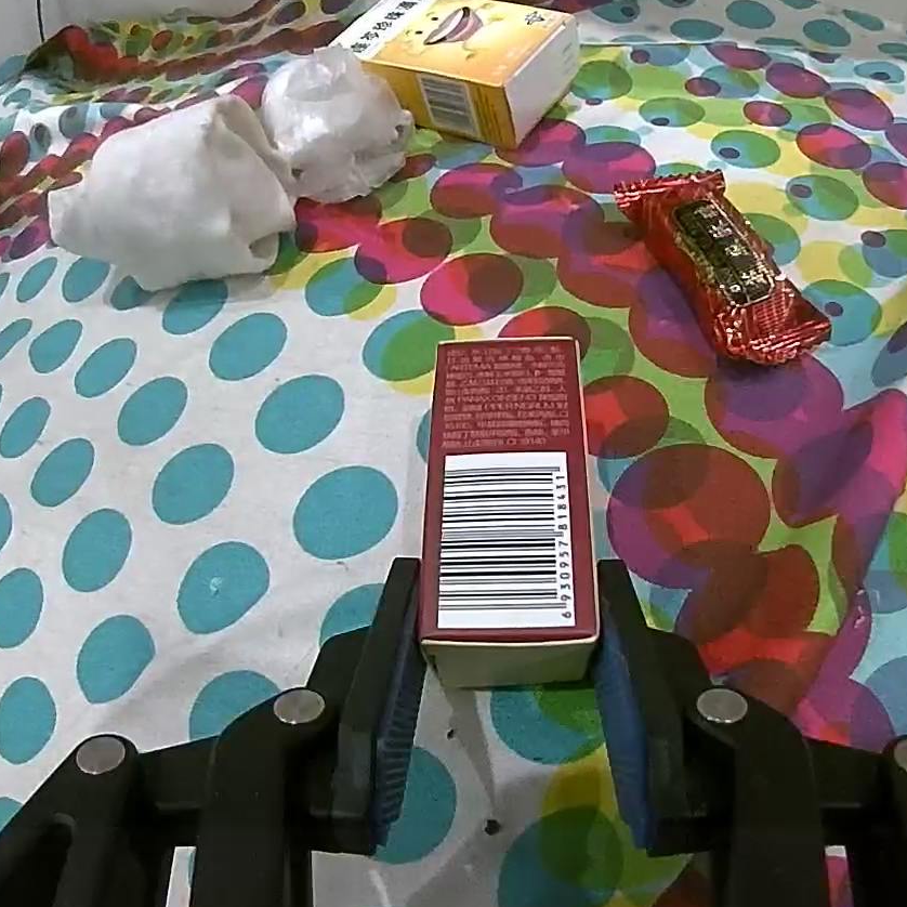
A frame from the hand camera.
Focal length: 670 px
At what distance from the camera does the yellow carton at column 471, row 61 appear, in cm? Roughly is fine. 20
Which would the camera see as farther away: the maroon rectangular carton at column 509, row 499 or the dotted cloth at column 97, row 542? dotted cloth
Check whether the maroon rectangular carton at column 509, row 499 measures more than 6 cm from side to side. no
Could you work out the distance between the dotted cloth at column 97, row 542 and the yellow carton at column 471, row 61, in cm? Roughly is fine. 19
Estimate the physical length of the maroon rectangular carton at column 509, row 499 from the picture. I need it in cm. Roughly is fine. 7
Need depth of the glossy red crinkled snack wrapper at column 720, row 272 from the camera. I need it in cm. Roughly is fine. 15
